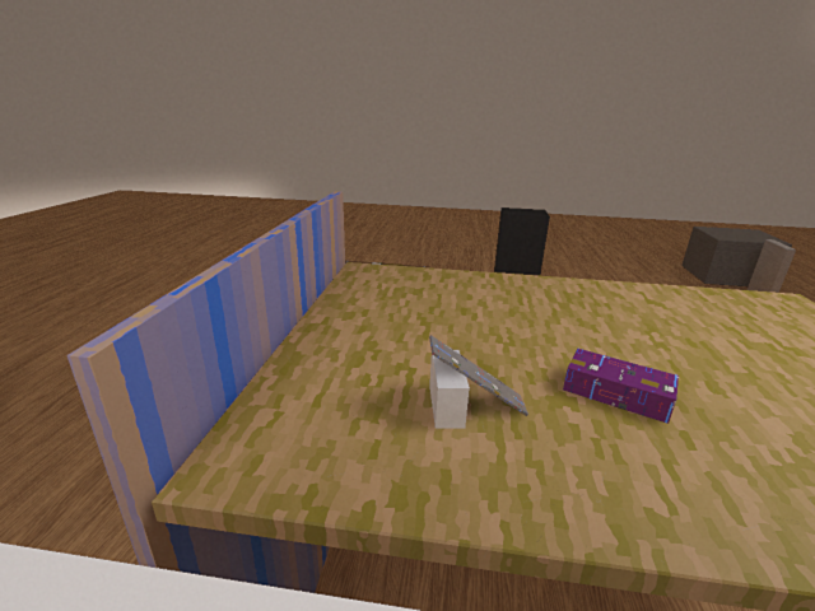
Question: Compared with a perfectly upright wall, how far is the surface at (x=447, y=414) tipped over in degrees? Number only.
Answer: 0

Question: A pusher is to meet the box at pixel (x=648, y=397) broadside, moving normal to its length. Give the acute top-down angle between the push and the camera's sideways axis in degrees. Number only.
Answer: 59

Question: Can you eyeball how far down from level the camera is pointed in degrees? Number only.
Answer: 25

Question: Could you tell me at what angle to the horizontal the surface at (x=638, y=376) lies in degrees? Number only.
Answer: 0

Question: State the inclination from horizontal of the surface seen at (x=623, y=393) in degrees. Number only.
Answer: 90

